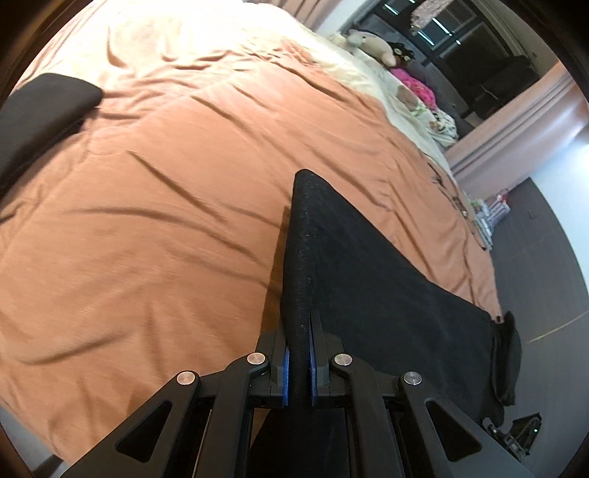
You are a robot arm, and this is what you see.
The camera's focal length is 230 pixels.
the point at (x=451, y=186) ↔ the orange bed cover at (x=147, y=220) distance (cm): 109.4
